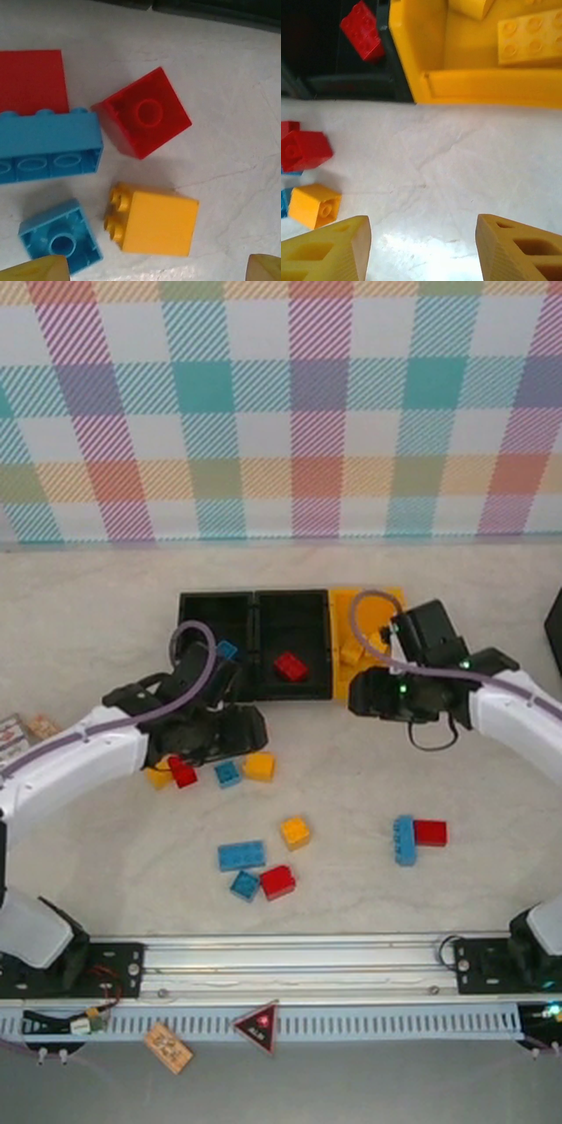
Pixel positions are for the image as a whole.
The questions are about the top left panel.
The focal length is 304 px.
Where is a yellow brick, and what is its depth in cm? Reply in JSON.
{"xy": [155, 219], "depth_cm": 15.7}
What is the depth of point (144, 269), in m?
0.191
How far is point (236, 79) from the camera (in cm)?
20.3
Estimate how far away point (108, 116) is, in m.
0.139
